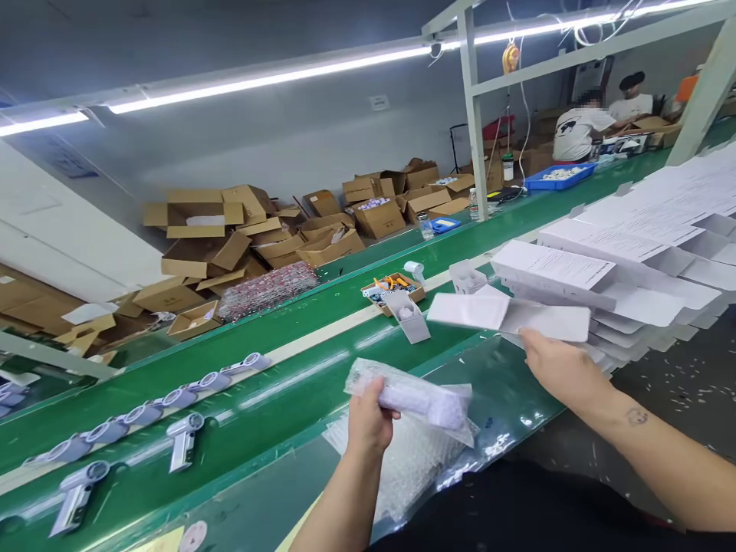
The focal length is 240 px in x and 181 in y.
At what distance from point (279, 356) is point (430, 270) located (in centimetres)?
104.8

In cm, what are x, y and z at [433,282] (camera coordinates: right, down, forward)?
(27.6, 3.5, 97.5)

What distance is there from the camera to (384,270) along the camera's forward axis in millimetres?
1282

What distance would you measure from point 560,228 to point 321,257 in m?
2.115

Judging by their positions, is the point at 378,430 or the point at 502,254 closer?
the point at 378,430

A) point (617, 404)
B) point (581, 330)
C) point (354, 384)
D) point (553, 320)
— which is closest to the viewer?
point (617, 404)

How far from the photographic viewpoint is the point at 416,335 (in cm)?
73.4

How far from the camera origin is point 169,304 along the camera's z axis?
341.0 cm

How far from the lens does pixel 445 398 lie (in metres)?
0.345

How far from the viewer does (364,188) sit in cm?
364.1

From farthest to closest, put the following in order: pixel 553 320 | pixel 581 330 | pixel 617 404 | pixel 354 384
pixel 354 384 → pixel 553 320 → pixel 581 330 → pixel 617 404

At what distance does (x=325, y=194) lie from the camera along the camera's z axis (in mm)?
4107

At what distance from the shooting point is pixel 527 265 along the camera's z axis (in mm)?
376

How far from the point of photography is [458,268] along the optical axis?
2.423ft

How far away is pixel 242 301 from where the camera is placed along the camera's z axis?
1.216 meters

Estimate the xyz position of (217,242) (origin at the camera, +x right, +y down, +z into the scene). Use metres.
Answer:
(-1.674, -0.500, 2.980)

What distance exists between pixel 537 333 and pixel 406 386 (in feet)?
0.732

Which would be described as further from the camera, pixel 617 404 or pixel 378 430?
pixel 378 430

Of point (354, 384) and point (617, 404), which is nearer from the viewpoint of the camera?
point (617, 404)

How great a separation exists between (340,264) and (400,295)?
77.1 centimetres

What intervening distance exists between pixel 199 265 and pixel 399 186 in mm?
3315

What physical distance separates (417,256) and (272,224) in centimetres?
211.5

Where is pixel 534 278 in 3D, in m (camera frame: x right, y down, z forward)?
(0.283, 0.007, 0.374)
